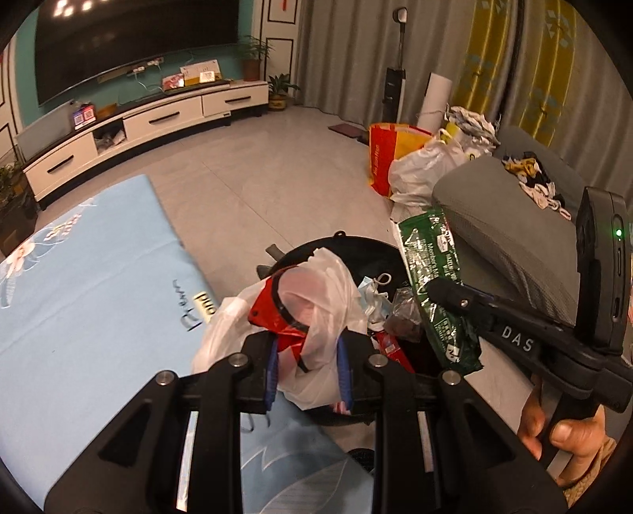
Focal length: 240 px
how far the white plastic bag at 317,300 from the red wrapper at 269,312
Tell me briefly. They're about 2.0 cm apart.
Estimate the camera's range to the red wrapper at 269,312. Tell me briefly. About 9.2 cm from the camera.
Which is farther from the spot the photo was taken from, pixel 477,173 or the white plastic bag at 317,300? Tell me briefly. Pixel 477,173 is farther.
Which sits in front relative to the camera, pixel 336,63 or pixel 390,133? Tell me briefly. Pixel 390,133 is closest.
How far does pixel 146,336 lie from the point of view of this shot? Tell me briefly. Roughly 19.5 cm from the viewpoint.
Depth check: which is nearer the camera, pixel 311,356 or pixel 206,141? Tell me briefly. Pixel 311,356 is closer to the camera.
